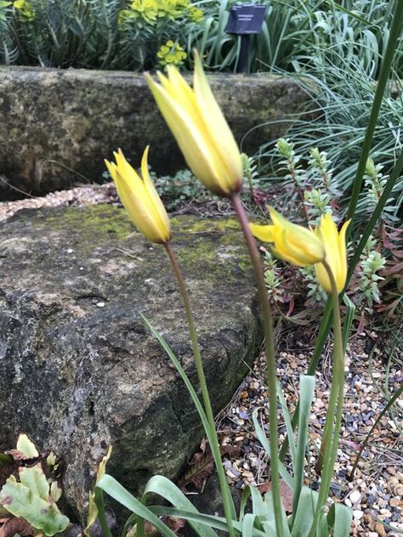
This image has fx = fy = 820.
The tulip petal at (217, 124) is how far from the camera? 31.0 cm.
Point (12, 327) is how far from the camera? 63.4 cm.
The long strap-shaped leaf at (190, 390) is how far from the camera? 42.8 cm.
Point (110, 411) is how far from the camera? 53.9 cm.
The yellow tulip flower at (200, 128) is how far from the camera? 30.9 cm.
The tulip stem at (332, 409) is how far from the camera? 38.4 cm.
